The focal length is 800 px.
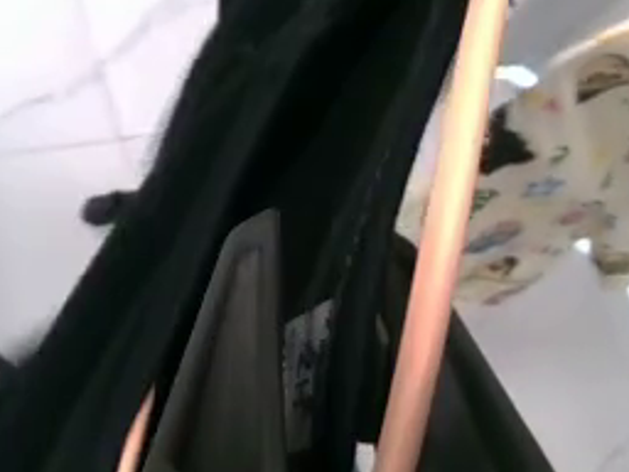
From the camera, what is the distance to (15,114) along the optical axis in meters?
1.23

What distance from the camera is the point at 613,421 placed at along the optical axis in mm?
1398

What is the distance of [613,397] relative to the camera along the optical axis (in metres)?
1.42

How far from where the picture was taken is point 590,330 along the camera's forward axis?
146.2cm

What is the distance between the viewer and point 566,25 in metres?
1.57

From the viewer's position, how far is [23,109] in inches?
48.86

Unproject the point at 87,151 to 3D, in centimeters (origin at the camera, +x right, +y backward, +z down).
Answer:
(-36.5, -125.2, -13.5)

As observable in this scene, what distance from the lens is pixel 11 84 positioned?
4.093 ft

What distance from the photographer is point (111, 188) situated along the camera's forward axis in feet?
4.06

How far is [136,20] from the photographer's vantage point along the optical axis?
1.38 meters
